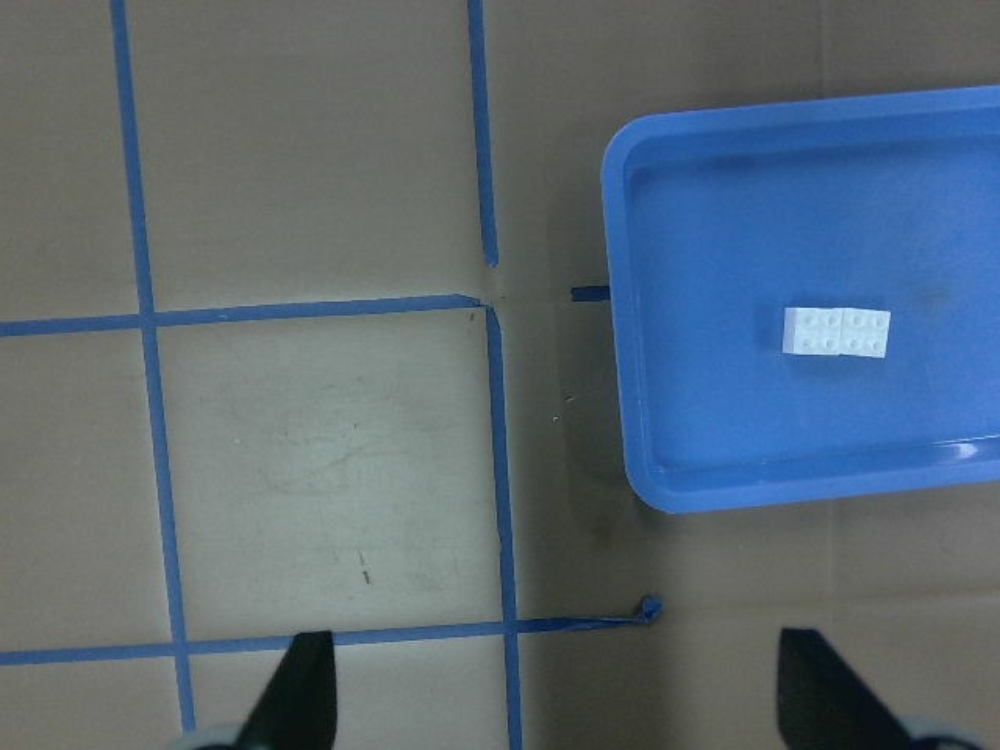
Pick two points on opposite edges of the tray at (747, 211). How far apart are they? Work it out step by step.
Physical size ≈ 26.5 cm
Opposite edges: (797, 104), (831, 496)
Size in pixels = √((831 − 797)² + (496 − 104)²) = 393 px
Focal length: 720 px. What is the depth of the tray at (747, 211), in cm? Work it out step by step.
Depth = focal length × physical size / size in pixels = 720 × 26.5 / 393 = 48.5 cm
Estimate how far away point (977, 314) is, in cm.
51.8
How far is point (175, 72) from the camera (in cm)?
49.1
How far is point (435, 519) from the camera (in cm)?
52.3
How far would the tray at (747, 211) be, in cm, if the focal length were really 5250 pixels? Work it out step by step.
Depth = focal length × physical size / size in pixels = 5250 × 26.5 / 393 = 354.0 cm
